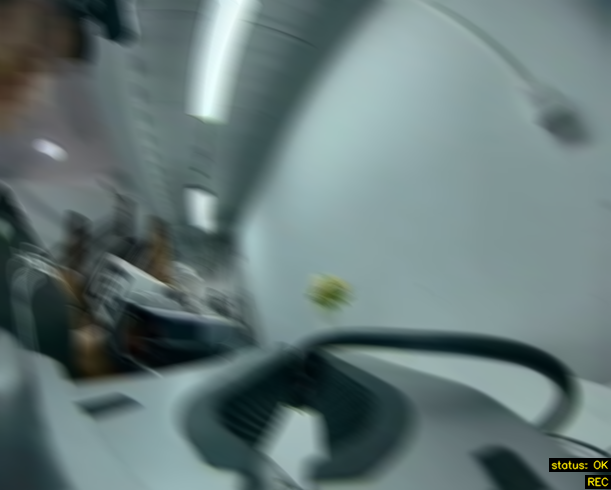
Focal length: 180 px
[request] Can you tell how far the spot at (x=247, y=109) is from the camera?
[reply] 137 cm
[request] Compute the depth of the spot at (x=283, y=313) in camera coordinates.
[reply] 159 cm
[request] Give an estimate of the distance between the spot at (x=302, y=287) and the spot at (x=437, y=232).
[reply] 94 cm
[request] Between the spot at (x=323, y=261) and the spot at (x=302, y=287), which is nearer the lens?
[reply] the spot at (x=323, y=261)
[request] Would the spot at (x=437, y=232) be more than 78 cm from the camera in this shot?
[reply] no
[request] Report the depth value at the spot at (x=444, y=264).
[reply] 47 cm
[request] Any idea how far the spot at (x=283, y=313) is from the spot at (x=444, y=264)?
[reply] 141 cm
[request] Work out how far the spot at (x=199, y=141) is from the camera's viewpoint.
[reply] 154 cm
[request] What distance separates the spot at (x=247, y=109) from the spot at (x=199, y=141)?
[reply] 60 cm
